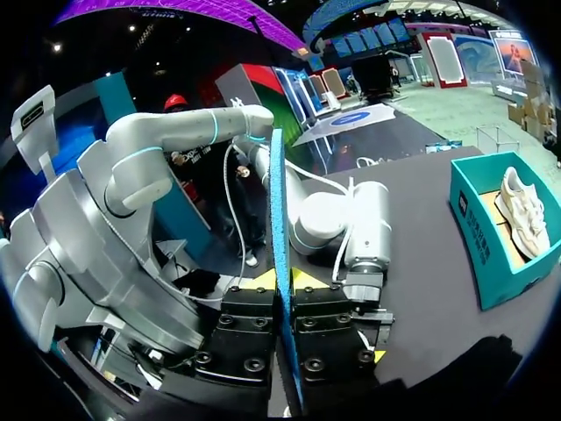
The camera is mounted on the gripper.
Is pixel (222, 103) less than 7.9 feet away from where the picture was taken? Answer: no
Distance of pixel (185, 127) from the lens, in feet? Number only. Answer: 1.1
How far does the camera sit from pixel (415, 148), in feet? Number only. Answer: 7.6
Find the distance between pixel (264, 88) and the camera. [feet] Number only. Answer: 16.0
how far away is pixel (293, 132) from the camera in this shot
[feet] Number only. Answer: 18.9
Which of pixel (346, 71) and pixel (180, 282) is at the front, depth-wise? Answer: pixel (180, 282)
How far from pixel (415, 148) is pixel (293, 132), in feet? Number only. Answer: 13.5
